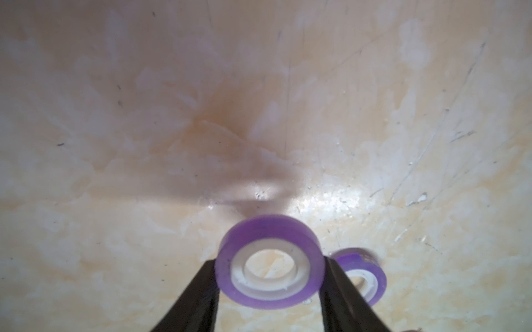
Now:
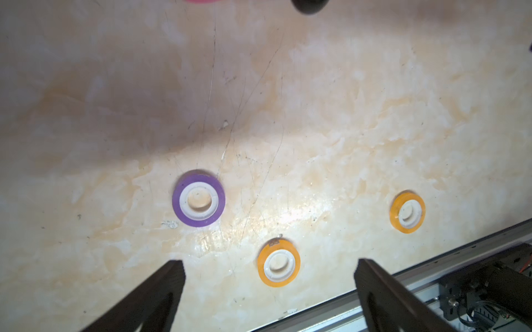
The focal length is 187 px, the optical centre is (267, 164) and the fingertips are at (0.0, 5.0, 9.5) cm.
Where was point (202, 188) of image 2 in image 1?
[359, 273]
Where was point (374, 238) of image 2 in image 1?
out of view
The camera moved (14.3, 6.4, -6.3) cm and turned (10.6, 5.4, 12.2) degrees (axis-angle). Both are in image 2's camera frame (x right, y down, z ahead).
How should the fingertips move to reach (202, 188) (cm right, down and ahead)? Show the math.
Match in image 1: (359, 273)
Lens distortion: small
Corrected for the turn = (359, 273) rotated by (-10.6, -5.4, -12.2) degrees = (374, 295)
Disparity in x = 374 - 202 = 172 px
Pixels from centre = 374 - 267 = 107 px
Depth = (focal length * move right - pixels from centre * move ahead) / disparity = (187 * 14.3 - 107 * (-6.3)) / 172 = (2674.1 - (-674.1)) / 172 = 3348.2 / 172 = 19.5 cm
Right of the camera = (x - centre x) * depth / focal length = (202 - 267) * 19.5 / 187 = -6.8 cm
Down from the camera = (y - centre y) * depth / focal length = (188 - 164) * 19.5 / 187 = 2.5 cm
From the fingertips = (right, down, depth) - fingertips = (-6.8, 2.5, 19.5) - (0.0, 5.0, 9.5) = (-6.8, -2.5, 10.0) cm
Between the fingers? no
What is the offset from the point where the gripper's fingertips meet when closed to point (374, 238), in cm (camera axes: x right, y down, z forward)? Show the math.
Match in image 1: out of view, so can't triangulate
Estimated depth ≈ 25.6 cm
Right of the camera ≈ 14.7 cm
Down from the camera ≈ 9.6 cm
From the fingertips = (right, down, depth) - fingertips = (14.7, 9.6, 25.6) - (0.0, 5.0, 9.5) = (14.7, 4.6, 16.1) cm
Between the fingers? no
